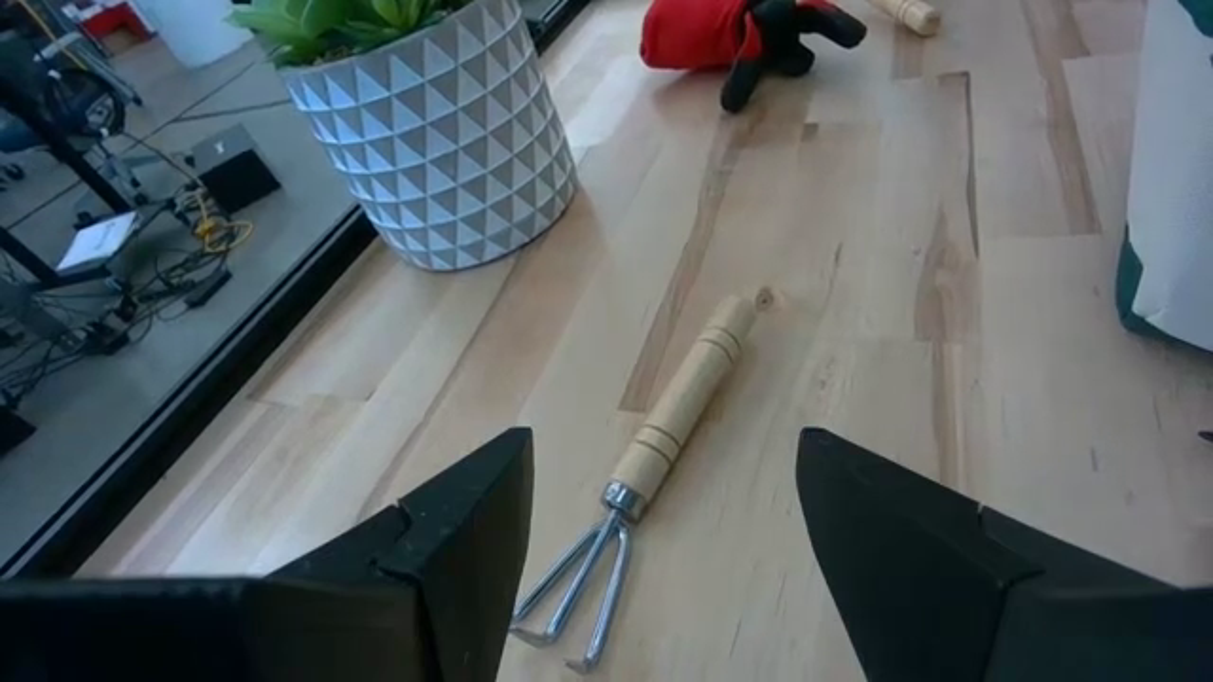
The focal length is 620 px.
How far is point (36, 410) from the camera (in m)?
2.245
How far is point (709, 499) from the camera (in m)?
0.213
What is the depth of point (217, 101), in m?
4.519
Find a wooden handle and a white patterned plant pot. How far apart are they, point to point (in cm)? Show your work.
Wooden handle: at (651, 455), depth ~ 21.5 cm
White patterned plant pot: at (431, 110), depth ~ 29.6 cm
Difference across the image ~ 18.3 cm
Depth difference = 29.6 - 21.5 = 8.1 cm
Total distance = sqrt(difference across the image**2 + depth difference**2) = sqrt(18.3**2 + 8.1**2) = 20.0 cm
